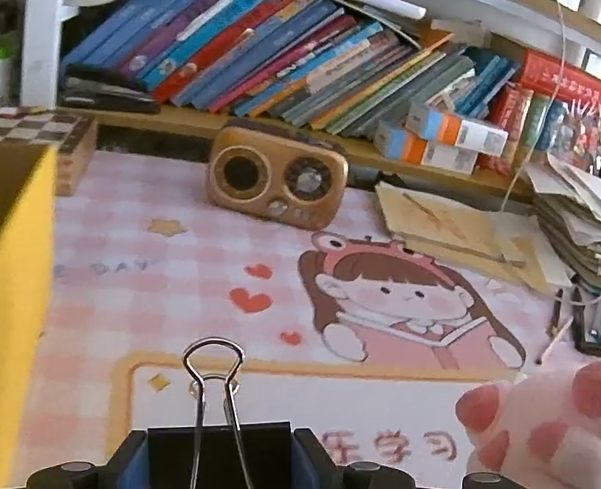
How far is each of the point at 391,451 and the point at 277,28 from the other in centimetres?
56.9

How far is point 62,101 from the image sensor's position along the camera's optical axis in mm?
641

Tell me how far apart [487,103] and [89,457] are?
75.8cm

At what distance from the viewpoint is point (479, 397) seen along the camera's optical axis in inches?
8.43

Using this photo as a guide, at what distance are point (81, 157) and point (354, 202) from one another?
327 millimetres

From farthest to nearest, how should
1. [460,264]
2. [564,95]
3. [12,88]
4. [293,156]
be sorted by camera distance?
1. [564,95]
2. [12,88]
3. [460,264]
4. [293,156]

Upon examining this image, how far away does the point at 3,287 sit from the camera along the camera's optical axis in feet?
0.711

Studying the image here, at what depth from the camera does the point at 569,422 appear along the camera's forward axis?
0.178m

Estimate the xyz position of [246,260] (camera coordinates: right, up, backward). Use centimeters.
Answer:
(-4.8, -1.4, -49.5)

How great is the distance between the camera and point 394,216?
0.648 m

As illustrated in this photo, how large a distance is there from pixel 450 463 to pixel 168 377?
7.64 inches

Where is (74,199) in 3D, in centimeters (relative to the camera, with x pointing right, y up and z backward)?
(-22.2, 4.9, -51.5)

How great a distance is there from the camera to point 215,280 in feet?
1.481

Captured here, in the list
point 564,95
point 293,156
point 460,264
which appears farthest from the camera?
point 564,95

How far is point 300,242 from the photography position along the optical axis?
1.803 ft

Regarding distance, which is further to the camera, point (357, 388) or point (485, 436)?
point (357, 388)

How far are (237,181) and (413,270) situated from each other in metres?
0.201

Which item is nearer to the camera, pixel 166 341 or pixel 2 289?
pixel 2 289

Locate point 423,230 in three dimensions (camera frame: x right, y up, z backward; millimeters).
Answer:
(144, 18, -634)

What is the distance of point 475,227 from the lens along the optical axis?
0.689 metres

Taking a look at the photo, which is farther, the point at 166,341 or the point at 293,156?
the point at 293,156

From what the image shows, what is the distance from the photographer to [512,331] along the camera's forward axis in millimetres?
507

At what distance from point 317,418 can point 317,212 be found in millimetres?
267
